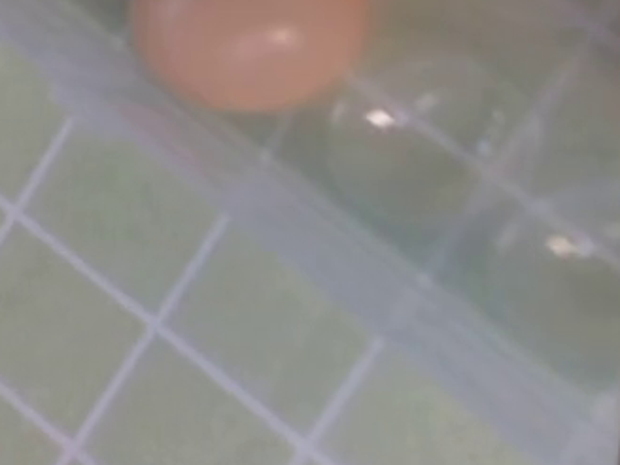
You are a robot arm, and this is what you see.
[INFO] the egg located at (250,10) distance to camera: 232 mm
[INFO] depth at the spot at (409,80): 271 mm
[INFO] the spot at (333,191)–the egg located at (250,10) distance: 64 mm
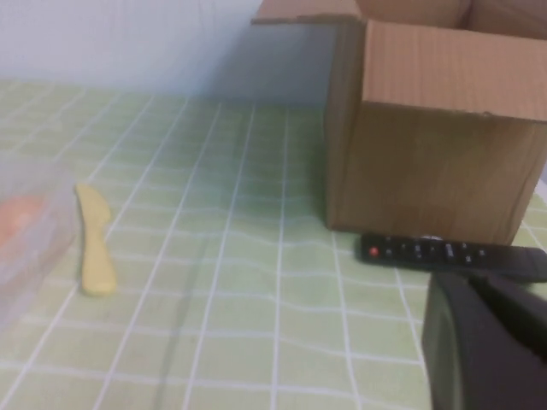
[INFO] the black remote located at (453,254) distance to camera: 418 mm
[INFO] depth at the spot at (55,346): 316 mm
[INFO] the spot at (55,346)–the black remote located at (453,254) distance: 300 mm
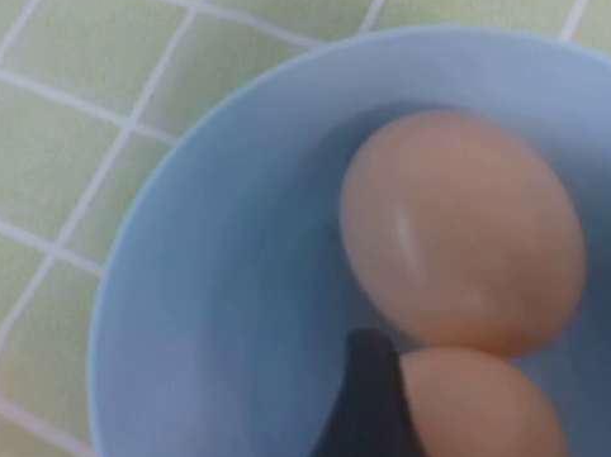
[INFO] the resting egg located at (462,231) distance to camera: 153 mm
[INFO] depth at the spot at (112,163): 216 mm
[INFO] the spot at (332,181)–the resting egg located at (462,231) distance: 43 mm
